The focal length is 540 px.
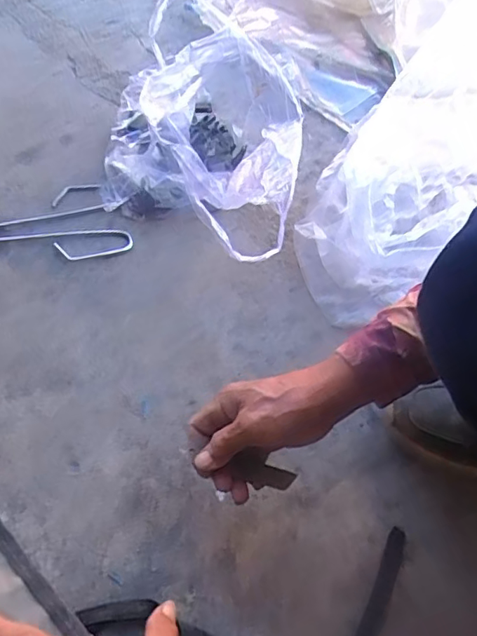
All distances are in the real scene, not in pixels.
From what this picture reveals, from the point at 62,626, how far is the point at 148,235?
1.297 ft

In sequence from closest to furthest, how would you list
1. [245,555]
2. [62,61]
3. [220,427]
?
[220,427]
[245,555]
[62,61]

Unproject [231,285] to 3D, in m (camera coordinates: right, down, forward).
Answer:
(-0.008, -0.038, 0.614)

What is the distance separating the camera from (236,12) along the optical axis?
75.6 centimetres

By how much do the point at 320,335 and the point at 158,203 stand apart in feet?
0.79

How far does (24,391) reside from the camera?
552 mm

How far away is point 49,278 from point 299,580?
405 mm

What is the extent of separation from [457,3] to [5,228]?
0.72 metres

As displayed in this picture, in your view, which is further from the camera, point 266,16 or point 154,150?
point 266,16

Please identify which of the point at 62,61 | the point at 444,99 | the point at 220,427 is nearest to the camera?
the point at 220,427

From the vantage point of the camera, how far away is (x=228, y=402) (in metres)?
0.43

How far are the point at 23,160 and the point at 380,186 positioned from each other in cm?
43.4

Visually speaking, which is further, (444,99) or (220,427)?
(444,99)

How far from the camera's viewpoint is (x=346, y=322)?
601mm

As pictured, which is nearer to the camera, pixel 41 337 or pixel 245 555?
pixel 245 555

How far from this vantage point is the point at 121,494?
0.52 meters

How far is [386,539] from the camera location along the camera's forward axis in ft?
1.71

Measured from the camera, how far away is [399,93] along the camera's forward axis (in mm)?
557

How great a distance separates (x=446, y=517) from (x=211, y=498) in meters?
0.23

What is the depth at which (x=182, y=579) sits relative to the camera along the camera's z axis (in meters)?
0.50

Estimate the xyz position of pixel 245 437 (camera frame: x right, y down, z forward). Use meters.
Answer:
(0.006, 0.092, 0.418)

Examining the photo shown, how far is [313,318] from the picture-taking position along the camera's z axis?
0.62 m

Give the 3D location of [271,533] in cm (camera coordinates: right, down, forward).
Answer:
(3.1, 20.4, 51.9)
